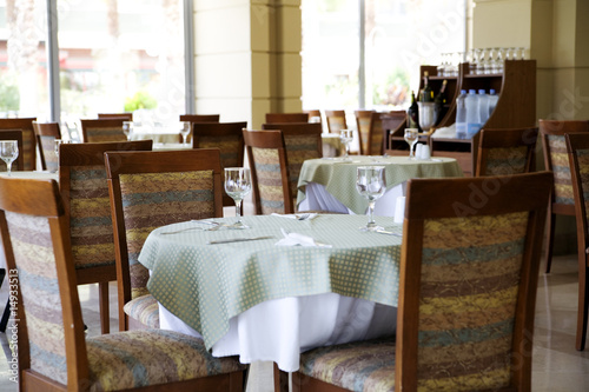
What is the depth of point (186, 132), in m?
6.289
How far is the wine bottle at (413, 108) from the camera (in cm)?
618.4
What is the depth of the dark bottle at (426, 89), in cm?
615.2
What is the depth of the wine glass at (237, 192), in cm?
248.6
